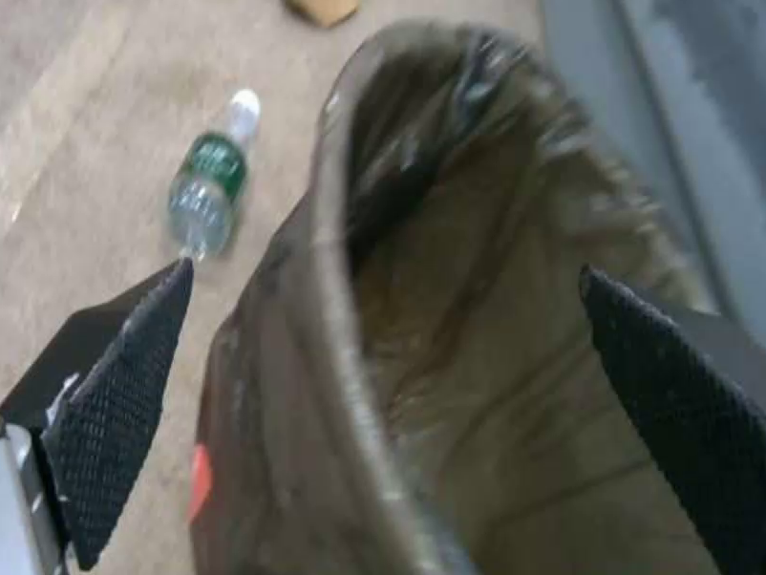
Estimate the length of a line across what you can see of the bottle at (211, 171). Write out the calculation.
Physical span ~ 5.2 cm
Endpoints: (180, 164), (245, 180)
Apparent span = sqrt((245 - 180)**2 + (180 - 164)**2) = 67 px
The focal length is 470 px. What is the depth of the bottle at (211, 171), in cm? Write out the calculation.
Distance = focal length * physical span / apparent span = 470 * 5.2 / 67 = 36.5 cm
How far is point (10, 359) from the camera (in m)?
0.291
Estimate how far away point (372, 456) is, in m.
0.117
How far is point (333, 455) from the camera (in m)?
0.130
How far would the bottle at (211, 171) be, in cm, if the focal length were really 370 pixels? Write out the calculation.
Distance = focal length * physical span / apparent span = 370 * 5.2 / 67 = 28.7 cm
